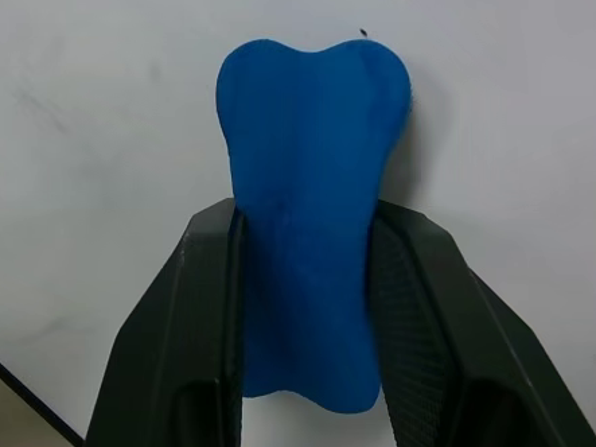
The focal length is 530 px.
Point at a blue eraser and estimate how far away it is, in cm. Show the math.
Location: (312, 120)
Edge pixels: (314, 53), (314, 400)
Size in pixels = 400 − 53 = 347 px
Real size ≈ 5.9 cm
Depth = focal length × real size / size in pixels = 530 × 5.9 / 347 = 9.0 cm
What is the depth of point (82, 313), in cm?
13.5
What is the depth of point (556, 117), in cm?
9.0
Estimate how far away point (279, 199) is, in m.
0.09
